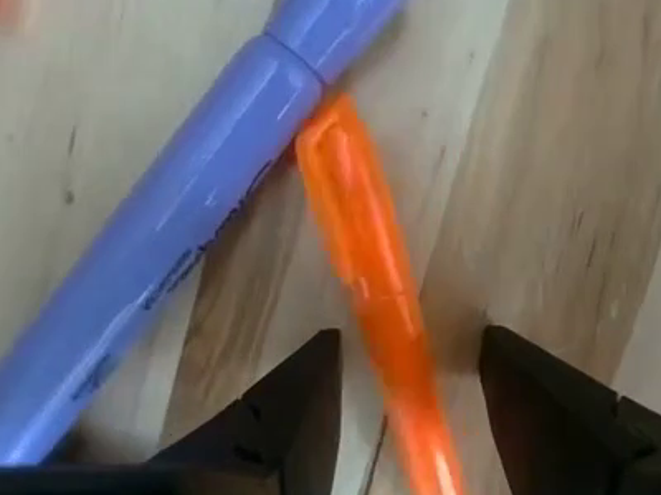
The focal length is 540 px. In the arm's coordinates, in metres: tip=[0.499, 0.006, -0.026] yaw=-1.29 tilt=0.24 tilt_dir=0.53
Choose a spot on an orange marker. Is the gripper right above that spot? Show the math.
Orange marker: pixel (347, 190)
Going straight down, the gripper lands at: (420, 346)
Error right in the image ≈ -0.012 m
Error up in the image ≈ 0.031 m
Image right, in the arm's axes = (cos(yaw), sin(yaw)) = (cos(-1.29), sin(-1.29)) = (0.277, -0.961)
Image up, in the arm's axes = (-sin(yaw), cos(yaw)) = (0.961, 0.277)
Move = error right × image right + error up × image up = -0.012 × (0.277, -0.961) + 0.031 × (0.961, 0.277) = (0.026, 0.020) m
Target = tip + move = (0.499, 0.006) + (0.026, 0.020) = (0.525, 0.026) m
Length of the move = √(0.026² + 0.020²) = 0.033 m
Lined up (within 0.02 m)? 0.033 ≥ 0.02, so no
